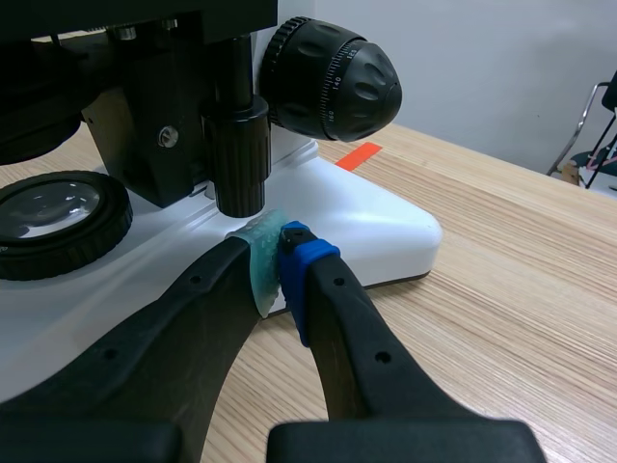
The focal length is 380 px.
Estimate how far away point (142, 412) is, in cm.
6.4
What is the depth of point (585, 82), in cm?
101.4
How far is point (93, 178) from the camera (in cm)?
18.1
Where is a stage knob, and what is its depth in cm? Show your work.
Pixel: (329, 84)
Edge pixels: (262, 62), (400, 104)
Span in pixels = √((400 - 262)² + (104 - 62)²) = 144 px
Real span ≈ 6.7 cm
Distance = focal length · real span / span in pixels = 380 · 6.7 / 144 = 17.7 cm
